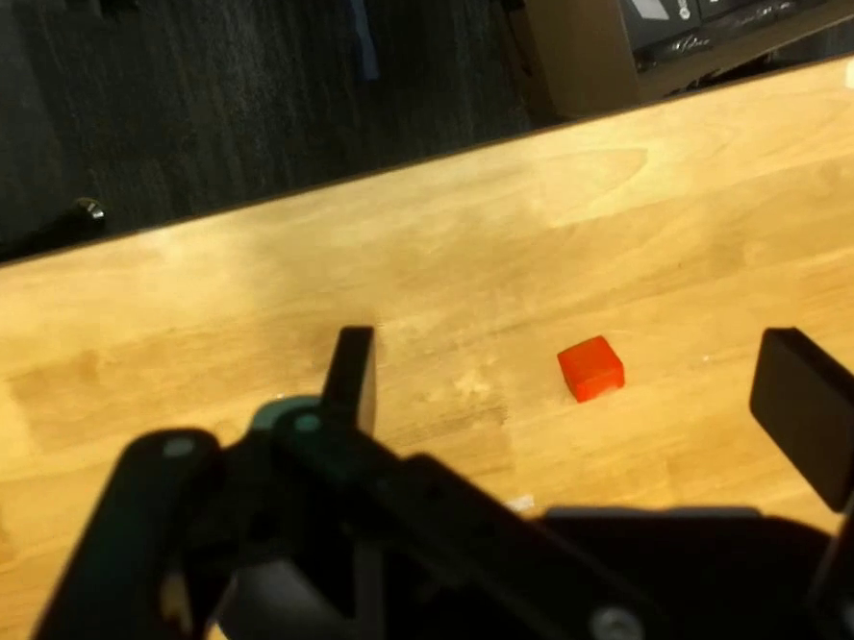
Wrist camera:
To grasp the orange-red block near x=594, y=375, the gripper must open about 48 mm.
